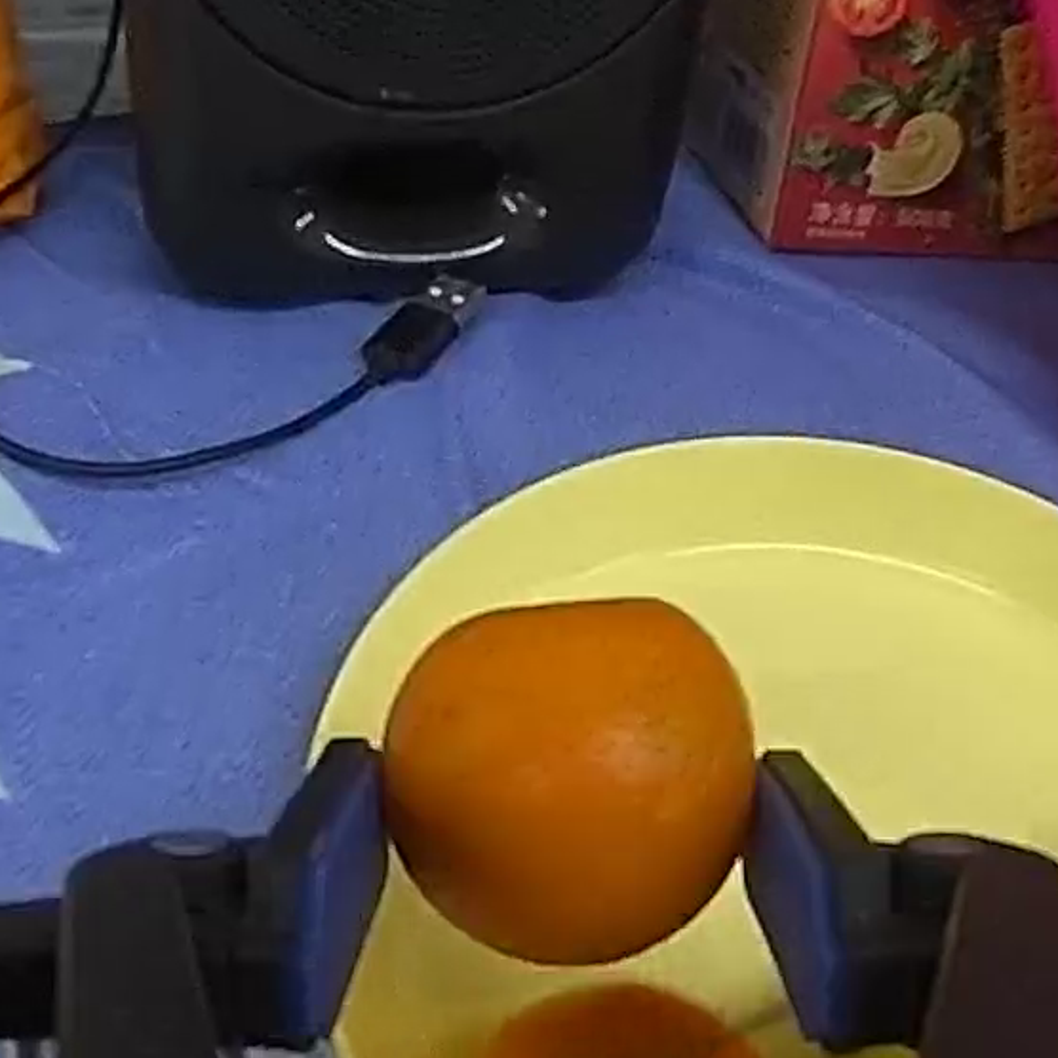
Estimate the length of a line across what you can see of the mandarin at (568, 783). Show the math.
Physical size ≈ 3.8 cm
Endpoints: (556, 604), (582, 964)
Size in pixels = sqrt((582 - 556)^2 + (964 - 604)^2) = 361 px
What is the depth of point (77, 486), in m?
0.26
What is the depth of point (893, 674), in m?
0.25
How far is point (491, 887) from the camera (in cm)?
13.7
